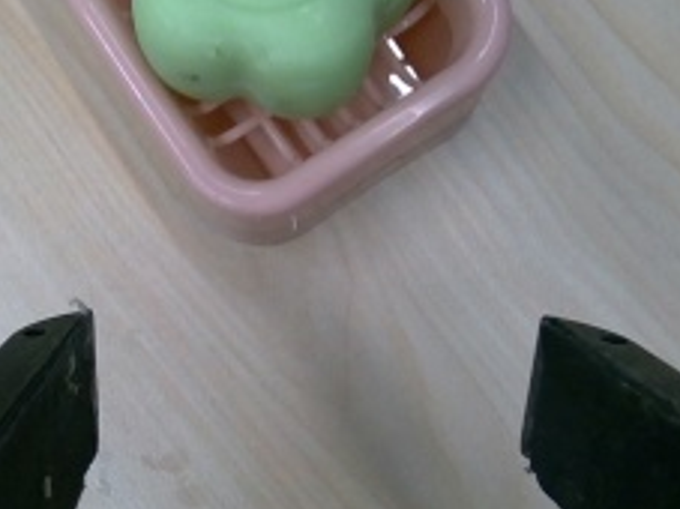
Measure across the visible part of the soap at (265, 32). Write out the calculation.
Actual size ≈ 5.2 cm
Opposite edges: (136, 32), (384, 32)
Size in pixels = 384 − 136 = 248 px
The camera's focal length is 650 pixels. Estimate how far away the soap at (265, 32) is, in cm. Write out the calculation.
Depth = focal length × actual size / size in pixels = 650 × 5.2 / 248 = 13.6 cm
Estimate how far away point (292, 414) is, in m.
0.17
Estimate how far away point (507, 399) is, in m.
0.17
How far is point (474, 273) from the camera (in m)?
0.17
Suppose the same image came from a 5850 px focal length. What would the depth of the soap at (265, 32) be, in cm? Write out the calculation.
Depth = focal length × actual size / size in pixels = 5850 × 5.2 / 248 = 122.7 cm
